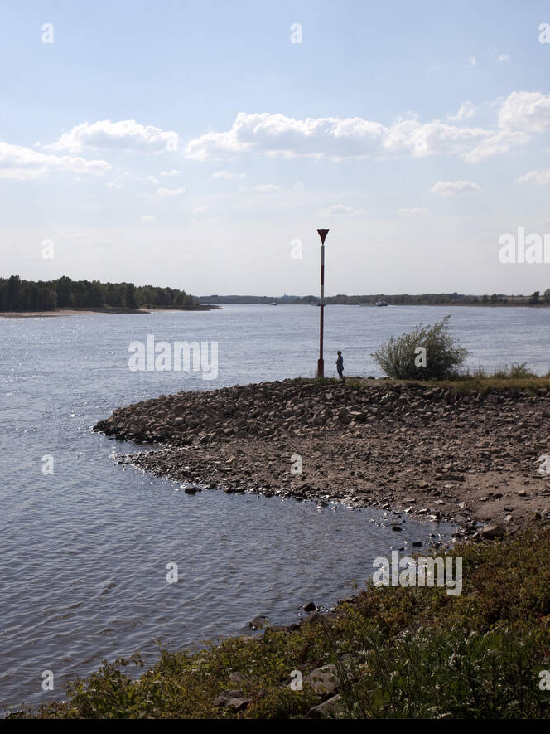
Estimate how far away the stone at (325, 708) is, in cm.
753.5
